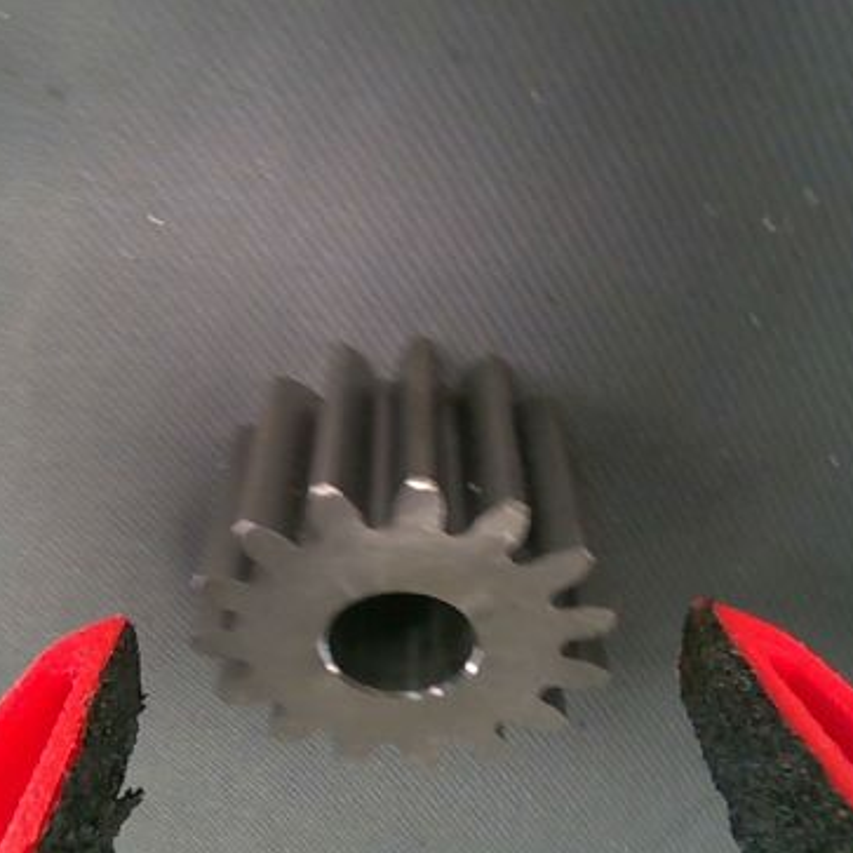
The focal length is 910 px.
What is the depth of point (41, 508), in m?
0.113
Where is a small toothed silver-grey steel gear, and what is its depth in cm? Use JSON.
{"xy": [395, 565], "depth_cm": 8.0}
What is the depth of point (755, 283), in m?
0.091
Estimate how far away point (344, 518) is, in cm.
7.7
